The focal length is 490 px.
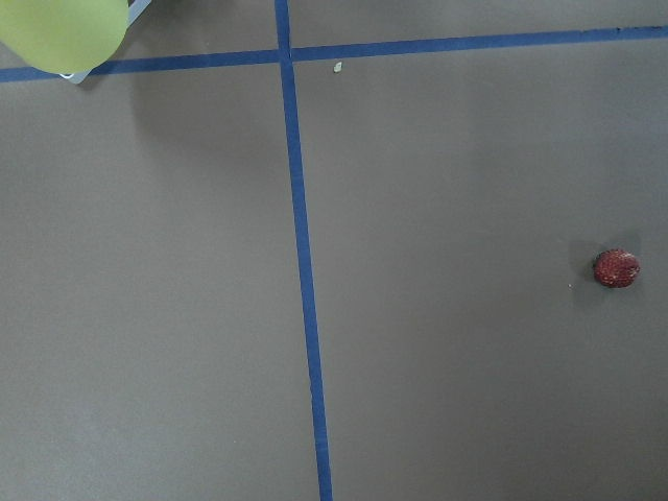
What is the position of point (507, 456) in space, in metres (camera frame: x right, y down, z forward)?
(0.142, 0.166, 0.397)

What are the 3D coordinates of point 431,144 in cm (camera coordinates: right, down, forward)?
(7.6, -8.5, 38.1)

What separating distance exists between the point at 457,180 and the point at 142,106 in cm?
24.8

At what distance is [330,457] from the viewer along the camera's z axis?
0.388 meters

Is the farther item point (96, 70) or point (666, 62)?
point (666, 62)

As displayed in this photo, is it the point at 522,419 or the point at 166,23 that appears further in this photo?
the point at 522,419

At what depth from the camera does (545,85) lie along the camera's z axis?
1.260 ft

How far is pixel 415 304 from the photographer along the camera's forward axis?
0.386 meters

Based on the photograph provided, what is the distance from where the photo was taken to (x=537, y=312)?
1.287 feet

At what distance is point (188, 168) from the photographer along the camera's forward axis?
0.370 metres

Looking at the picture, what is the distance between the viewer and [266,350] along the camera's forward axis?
0.381 m

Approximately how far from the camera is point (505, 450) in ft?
1.300

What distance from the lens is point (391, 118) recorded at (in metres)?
0.378

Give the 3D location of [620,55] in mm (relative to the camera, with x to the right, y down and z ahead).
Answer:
(229, -158, 386)

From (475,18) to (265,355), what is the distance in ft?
1.018

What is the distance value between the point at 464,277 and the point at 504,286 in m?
0.033

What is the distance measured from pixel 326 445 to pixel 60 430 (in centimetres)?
20.7

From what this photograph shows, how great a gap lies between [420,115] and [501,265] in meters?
0.136

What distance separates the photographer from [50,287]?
14.50 inches

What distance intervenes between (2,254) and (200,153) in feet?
0.548
